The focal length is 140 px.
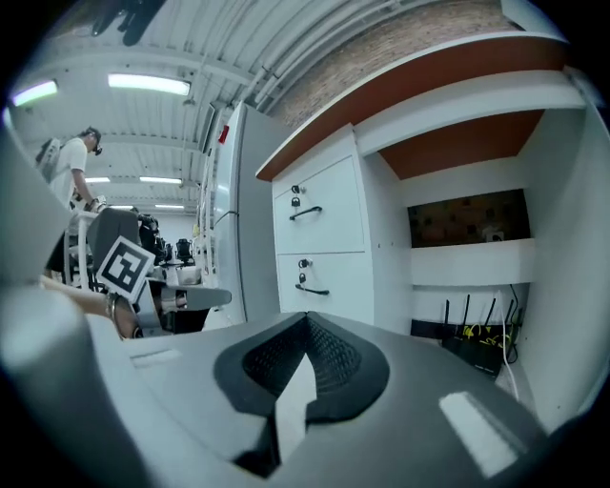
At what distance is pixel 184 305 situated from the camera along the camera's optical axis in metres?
0.142

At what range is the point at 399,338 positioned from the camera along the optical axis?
62 mm

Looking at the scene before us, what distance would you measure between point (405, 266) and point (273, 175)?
1.770ft

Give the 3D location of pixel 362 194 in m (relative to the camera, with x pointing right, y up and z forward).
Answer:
(0.099, 0.081, 0.242)

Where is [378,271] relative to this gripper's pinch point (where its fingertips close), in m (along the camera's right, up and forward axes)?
(0.141, -0.005, 0.144)

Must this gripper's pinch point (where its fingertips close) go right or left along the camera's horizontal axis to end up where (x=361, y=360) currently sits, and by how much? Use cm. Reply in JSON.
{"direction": "right", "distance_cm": 3.1}

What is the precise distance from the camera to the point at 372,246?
238 millimetres

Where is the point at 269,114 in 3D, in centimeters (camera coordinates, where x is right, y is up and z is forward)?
(-55.5, 182.7, 166.3)

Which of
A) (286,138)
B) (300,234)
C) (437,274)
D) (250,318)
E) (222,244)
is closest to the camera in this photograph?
(300,234)

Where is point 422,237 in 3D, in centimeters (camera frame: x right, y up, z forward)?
(53.2, 1.1, 56.0)

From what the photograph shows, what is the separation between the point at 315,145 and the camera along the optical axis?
1.048 feet

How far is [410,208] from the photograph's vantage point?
0.595 metres

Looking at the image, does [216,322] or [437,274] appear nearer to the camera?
[437,274]

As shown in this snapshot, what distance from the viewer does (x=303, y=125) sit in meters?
0.261

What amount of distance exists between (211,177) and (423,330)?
176.0cm

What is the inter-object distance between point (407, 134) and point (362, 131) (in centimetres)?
9.3

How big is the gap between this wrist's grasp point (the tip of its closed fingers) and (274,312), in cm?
83.0

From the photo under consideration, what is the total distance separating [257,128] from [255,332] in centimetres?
115.6

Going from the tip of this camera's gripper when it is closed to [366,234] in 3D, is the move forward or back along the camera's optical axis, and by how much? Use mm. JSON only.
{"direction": "forward", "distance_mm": 133}

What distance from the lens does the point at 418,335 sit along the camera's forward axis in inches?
19.45

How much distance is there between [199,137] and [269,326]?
378.3 cm

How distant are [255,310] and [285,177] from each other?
2.296 ft

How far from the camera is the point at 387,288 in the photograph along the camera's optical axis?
0.281 metres

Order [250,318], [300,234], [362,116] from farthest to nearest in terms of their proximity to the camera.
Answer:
[250,318], [300,234], [362,116]

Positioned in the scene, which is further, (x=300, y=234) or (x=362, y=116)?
(x=300, y=234)

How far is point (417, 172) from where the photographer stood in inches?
17.57

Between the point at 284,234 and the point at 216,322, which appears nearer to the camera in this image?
the point at 284,234
